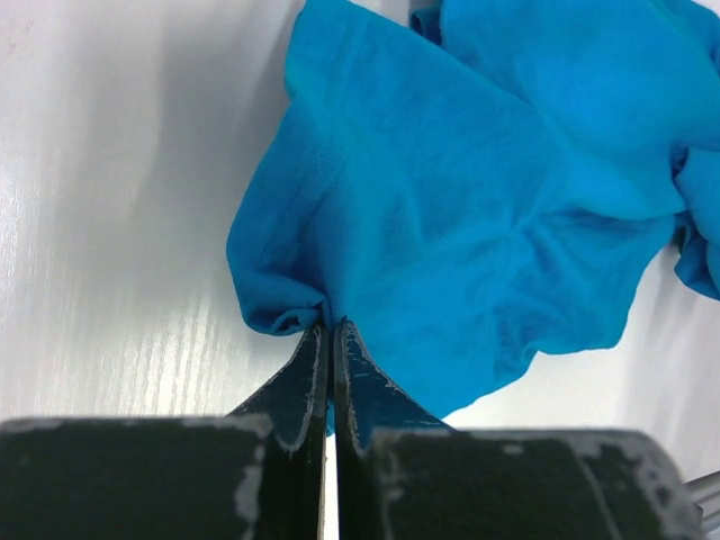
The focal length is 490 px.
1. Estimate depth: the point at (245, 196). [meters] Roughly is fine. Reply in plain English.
The z-distance from the camera to the point at (245, 196) is 0.16 m.
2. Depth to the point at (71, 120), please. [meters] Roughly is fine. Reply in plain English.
In camera coordinates, the point at (71, 120) has a depth of 0.14 m.
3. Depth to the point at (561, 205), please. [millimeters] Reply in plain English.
The distance from the camera to the point at (561, 205) is 245 mm.
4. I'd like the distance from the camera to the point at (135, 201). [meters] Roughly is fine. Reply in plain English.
From the lens, the point at (135, 201) is about 0.16 m away.
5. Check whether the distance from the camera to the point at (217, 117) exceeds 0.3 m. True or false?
False.
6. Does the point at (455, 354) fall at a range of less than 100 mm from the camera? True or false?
False.
